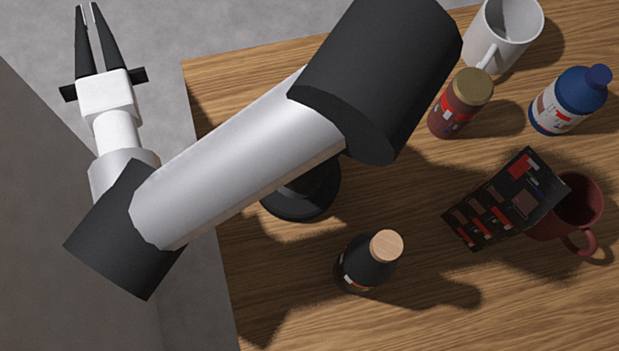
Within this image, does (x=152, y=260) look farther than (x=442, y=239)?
No

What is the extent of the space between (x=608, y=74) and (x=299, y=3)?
111.6 cm

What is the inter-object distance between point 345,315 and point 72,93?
0.43 metres

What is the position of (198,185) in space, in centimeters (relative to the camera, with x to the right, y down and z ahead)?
(-8.9, 0.8, 46.0)

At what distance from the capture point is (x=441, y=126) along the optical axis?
79.5 centimetres

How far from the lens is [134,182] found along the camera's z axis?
50.8cm

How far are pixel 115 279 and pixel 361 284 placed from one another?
27.3cm

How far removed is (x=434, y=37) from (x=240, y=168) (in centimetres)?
17.4

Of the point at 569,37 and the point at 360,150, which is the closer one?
the point at 360,150

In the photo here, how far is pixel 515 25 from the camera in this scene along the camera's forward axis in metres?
0.85

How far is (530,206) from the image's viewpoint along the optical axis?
24.50 inches

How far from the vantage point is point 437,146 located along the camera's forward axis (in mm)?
831

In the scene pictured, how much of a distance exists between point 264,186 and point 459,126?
0.41 m

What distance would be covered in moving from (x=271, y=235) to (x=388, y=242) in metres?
0.26

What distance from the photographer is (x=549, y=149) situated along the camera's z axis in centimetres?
84.1

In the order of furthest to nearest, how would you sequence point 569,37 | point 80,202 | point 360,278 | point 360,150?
point 80,202 > point 569,37 > point 360,278 > point 360,150

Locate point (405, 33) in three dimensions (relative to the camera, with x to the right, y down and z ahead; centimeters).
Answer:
(6.4, -9.5, 38.4)

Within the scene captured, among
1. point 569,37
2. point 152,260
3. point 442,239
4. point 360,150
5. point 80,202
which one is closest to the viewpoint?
point 360,150

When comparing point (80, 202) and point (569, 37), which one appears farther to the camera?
point (80, 202)

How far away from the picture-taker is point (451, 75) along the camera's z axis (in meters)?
0.86

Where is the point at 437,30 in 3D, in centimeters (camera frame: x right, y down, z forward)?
(8.8, -9.9, 39.2)

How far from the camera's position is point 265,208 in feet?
2.56

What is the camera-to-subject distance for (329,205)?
0.78m
